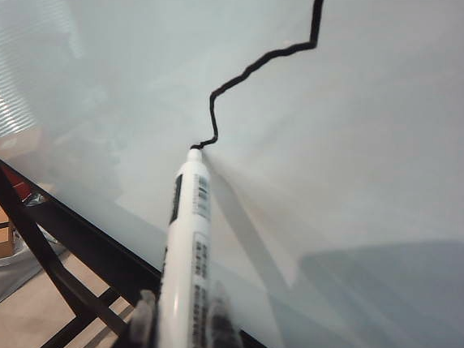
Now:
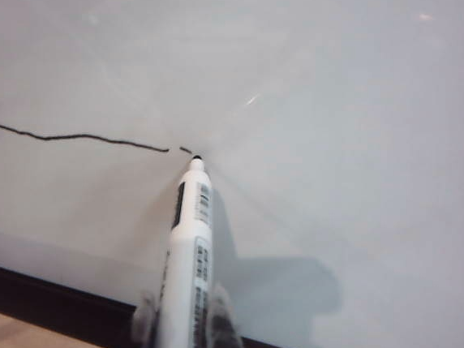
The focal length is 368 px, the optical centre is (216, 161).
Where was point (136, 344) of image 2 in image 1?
on the gripper
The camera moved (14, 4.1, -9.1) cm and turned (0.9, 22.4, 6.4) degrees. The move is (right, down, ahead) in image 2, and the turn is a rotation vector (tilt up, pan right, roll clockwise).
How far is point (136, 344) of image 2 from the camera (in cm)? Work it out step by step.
In image 1: it moves with the camera, so can't triangulate
Estimated depth ≈ 7.9 cm
